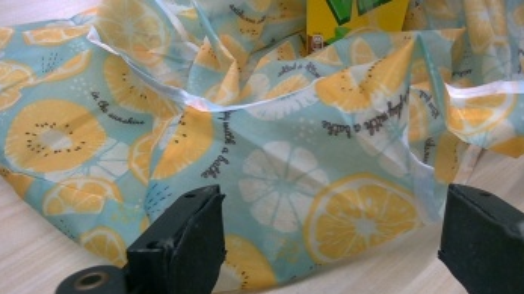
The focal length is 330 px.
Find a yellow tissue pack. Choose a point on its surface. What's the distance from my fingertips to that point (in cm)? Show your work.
Where the fingertips would meet: pixel (337, 199), depth: about 11.2 cm
Yellow tissue pack: pixel (335, 17), depth: about 21.5 cm
Forward = object depth - fingertip depth = 21.5 - 11.2 = 10.3 cm
Right of the fingertips: about 0.9 cm
Down from the fingertips: about -11.5 cm
Total distance = sqrt(forward^2 + right^2 + down^2) = sqrt(10.3^2 + 0.9^2 + (-11.5)^2) = 15.5 cm
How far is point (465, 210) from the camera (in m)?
0.08
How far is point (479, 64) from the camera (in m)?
0.20
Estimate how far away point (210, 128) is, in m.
0.15
